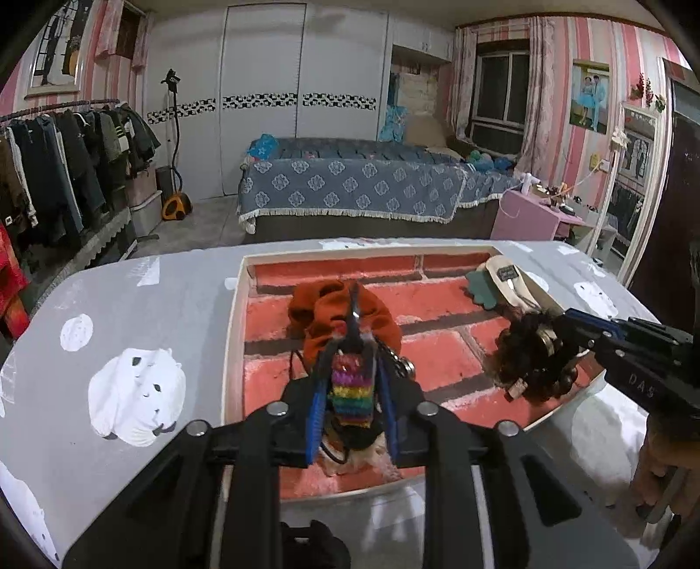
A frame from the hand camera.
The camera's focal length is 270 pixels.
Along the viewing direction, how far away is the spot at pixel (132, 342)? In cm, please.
Approx. 19.1 cm.
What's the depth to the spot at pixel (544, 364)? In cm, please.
Approx. 17.3 cm.
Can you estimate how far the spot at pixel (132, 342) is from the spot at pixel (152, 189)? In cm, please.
Approx. 281.8 cm.
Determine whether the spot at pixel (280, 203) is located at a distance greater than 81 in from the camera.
No.
